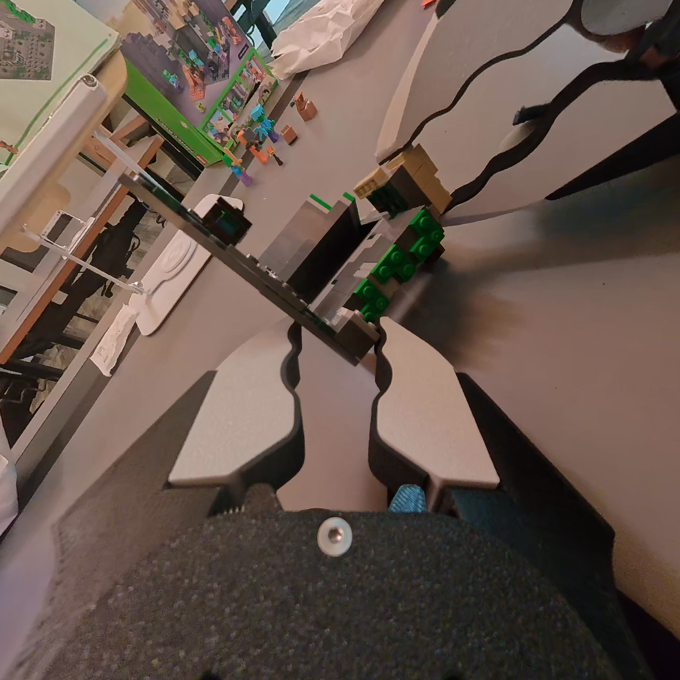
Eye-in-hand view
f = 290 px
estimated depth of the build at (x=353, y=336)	11 centimetres
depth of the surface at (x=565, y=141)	11 centimetres
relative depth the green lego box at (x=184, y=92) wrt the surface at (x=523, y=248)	28 centimetres
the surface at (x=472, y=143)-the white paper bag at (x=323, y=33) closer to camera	The surface at (x=472, y=143)
